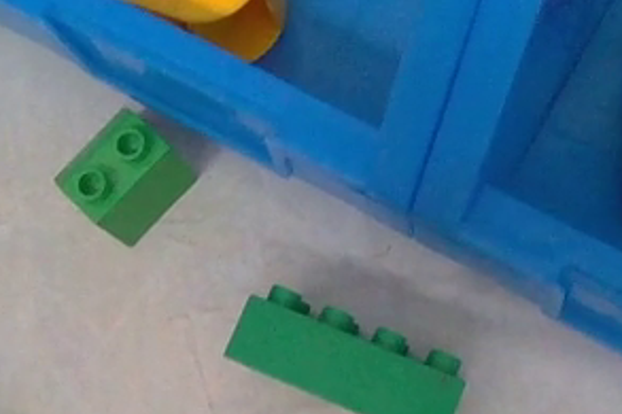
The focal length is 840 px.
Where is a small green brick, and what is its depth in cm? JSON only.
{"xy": [128, 177], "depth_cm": 24.1}
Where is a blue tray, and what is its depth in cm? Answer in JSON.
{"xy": [451, 77], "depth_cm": 16.2}
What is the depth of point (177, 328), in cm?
26.3
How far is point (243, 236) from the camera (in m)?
0.264
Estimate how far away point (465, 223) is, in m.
0.195
